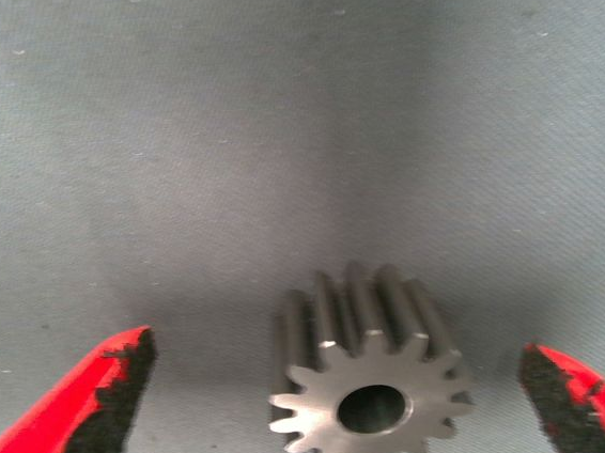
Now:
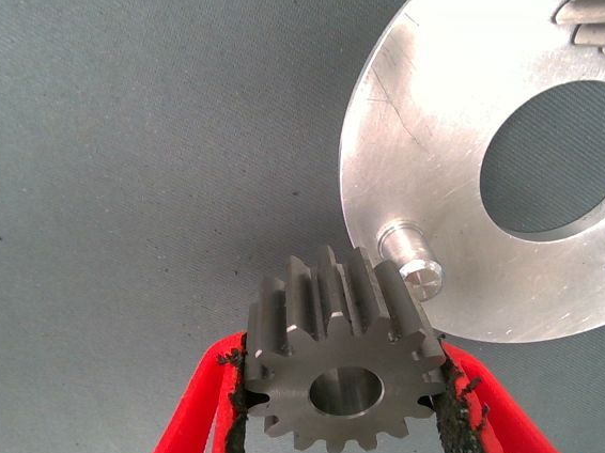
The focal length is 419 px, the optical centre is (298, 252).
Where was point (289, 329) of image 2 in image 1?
on the gripper
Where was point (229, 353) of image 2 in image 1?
on the gripper
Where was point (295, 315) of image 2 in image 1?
on the gripper
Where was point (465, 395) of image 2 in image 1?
on the gripper
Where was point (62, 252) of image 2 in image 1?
out of view
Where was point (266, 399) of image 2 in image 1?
on the gripper
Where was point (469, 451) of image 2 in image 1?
on the gripper
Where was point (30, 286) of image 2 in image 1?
out of view
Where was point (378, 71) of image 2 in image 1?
out of view
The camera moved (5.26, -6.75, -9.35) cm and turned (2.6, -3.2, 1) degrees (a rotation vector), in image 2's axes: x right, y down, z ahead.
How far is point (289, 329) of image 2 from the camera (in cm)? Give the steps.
Match in image 1: it moves with the camera, so can't triangulate
Depth ≈ 7.7 cm
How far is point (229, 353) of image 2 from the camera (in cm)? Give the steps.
Match in image 1: it moves with the camera, so can't triangulate
Depth ≈ 8.4 cm
